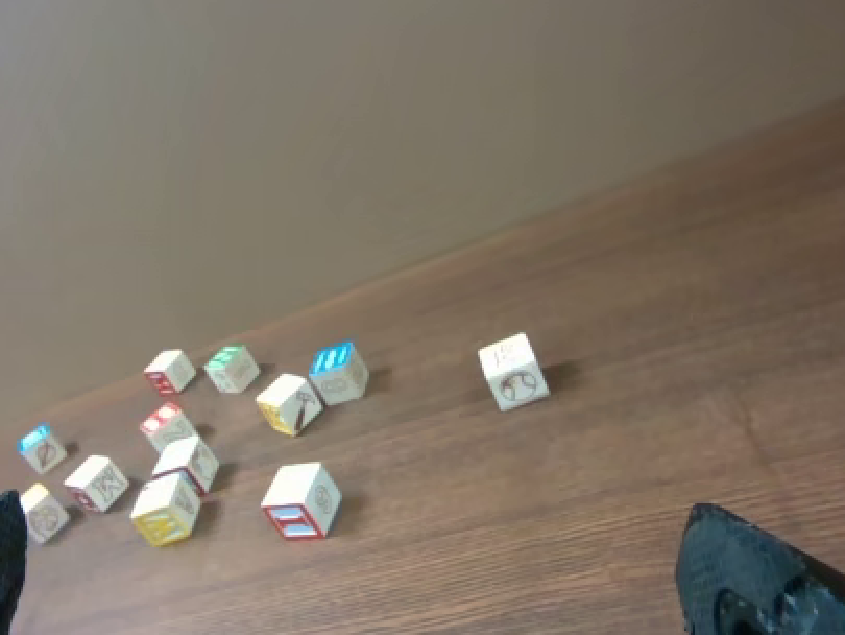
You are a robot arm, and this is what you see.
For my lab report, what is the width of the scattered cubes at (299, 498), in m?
0.05 m
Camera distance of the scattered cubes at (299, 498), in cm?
37 cm
